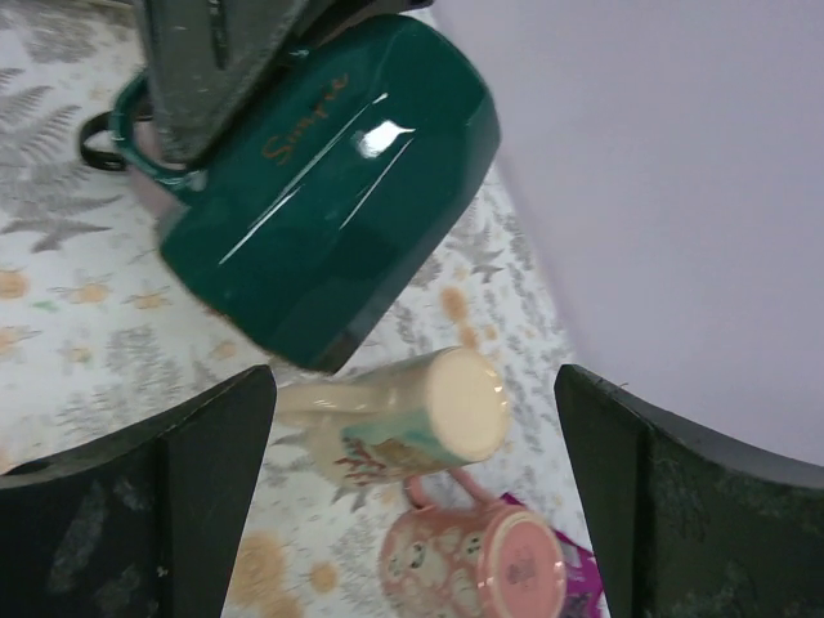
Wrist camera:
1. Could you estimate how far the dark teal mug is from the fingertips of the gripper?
56 millimetres
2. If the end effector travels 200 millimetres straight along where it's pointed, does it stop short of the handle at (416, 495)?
no
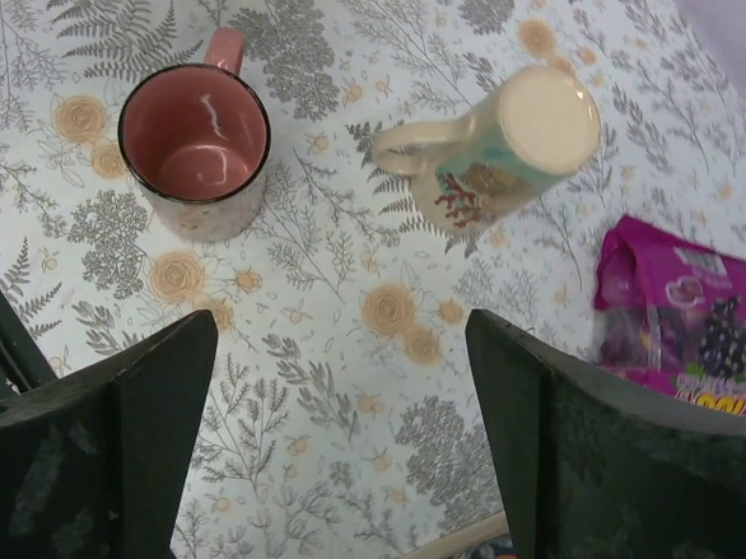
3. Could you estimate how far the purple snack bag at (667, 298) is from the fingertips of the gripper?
351 millimetres
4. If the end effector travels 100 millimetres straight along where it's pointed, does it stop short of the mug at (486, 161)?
yes
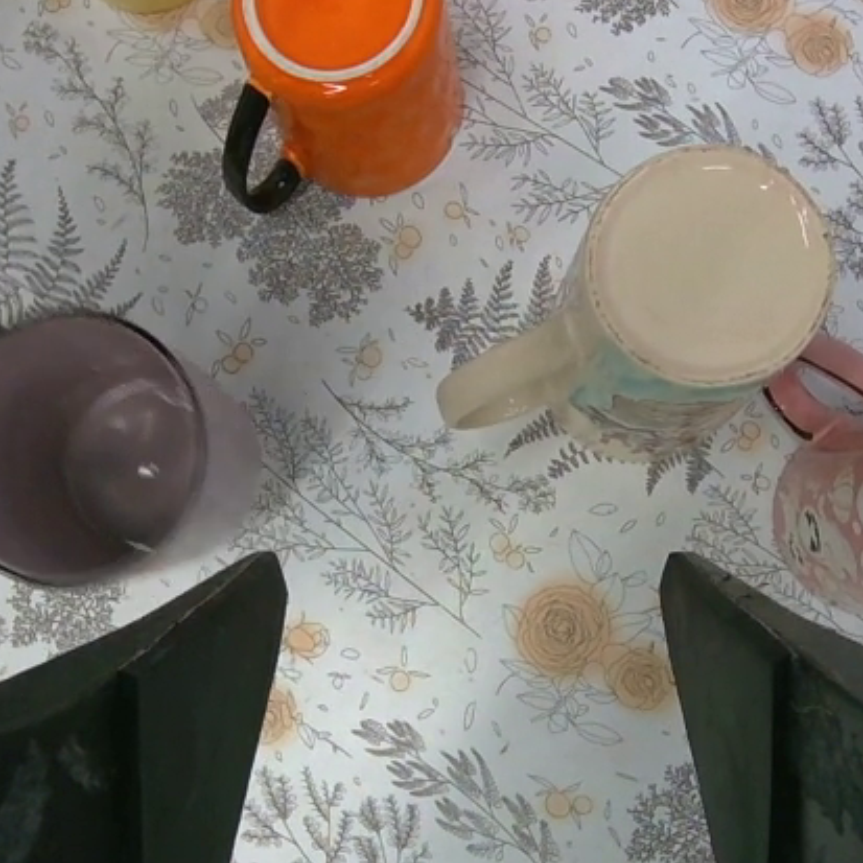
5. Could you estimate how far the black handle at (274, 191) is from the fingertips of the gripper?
282 millimetres
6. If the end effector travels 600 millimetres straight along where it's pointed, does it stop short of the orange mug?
no
